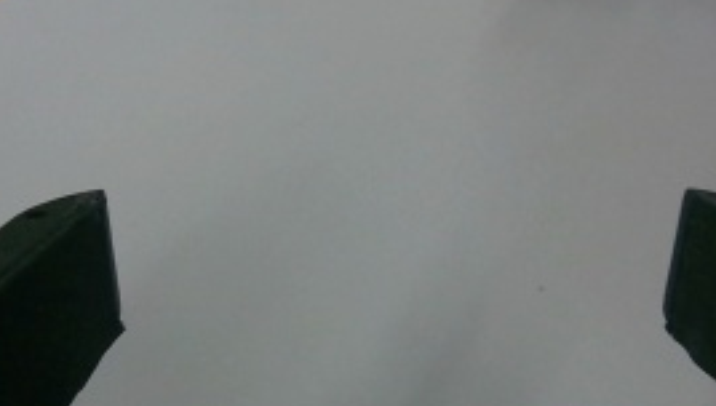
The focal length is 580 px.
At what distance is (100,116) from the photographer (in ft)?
0.889

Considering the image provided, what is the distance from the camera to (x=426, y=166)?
0.785 ft

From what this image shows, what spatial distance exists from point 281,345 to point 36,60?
0.221m

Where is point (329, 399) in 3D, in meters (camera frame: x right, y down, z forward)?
(-0.009, 0.061, 0.183)

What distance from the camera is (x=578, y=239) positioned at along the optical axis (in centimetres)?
21.3

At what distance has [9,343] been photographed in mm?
69

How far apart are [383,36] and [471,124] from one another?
0.077 meters

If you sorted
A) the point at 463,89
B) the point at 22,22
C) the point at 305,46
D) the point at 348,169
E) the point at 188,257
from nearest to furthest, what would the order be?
the point at 188,257
the point at 348,169
the point at 463,89
the point at 305,46
the point at 22,22

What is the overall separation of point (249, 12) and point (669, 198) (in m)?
0.229

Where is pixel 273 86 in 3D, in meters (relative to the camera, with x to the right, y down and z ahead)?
(-0.041, -0.056, 0.277)

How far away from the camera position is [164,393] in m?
0.187

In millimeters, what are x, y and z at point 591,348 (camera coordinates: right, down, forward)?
(74, 46, 188)

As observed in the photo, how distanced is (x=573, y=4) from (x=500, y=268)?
172mm

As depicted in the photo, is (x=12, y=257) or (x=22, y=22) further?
(x=22, y=22)

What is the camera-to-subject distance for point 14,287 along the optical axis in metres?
0.070

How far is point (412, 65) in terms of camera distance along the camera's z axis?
28.0 centimetres

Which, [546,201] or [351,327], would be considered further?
[546,201]

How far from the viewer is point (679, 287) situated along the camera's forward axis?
0.303ft

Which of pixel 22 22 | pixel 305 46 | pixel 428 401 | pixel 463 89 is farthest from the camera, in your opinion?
pixel 22 22

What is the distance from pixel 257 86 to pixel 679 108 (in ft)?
0.625

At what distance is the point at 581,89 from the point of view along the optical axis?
0.262 meters

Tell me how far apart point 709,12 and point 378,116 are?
181mm
